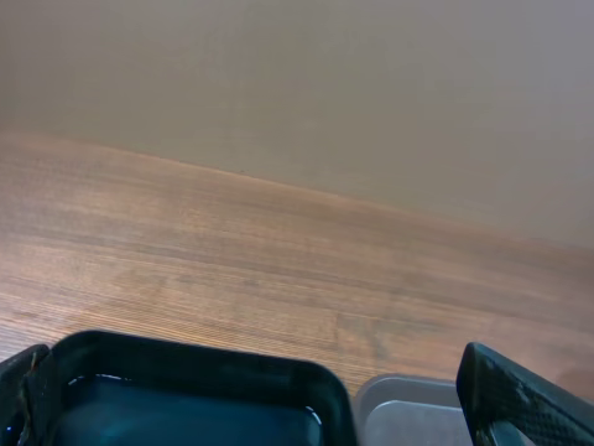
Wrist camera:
what depth is point [472, 58] at Answer: About 53.9 cm
need distance point [465, 311] to point [402, 297] Answer: About 7.0 cm
distance camera point [465, 311] Answer: About 44.5 cm
how much further is point [16, 133] than point [402, 297] from the cam Answer: About 11.2 cm
For my depth test, please say which of point [246, 337] and point [344, 258] is the farther object. Answer: Point [344, 258]
how far is it point [246, 337] to point [16, 133] Answer: About 48.6 cm
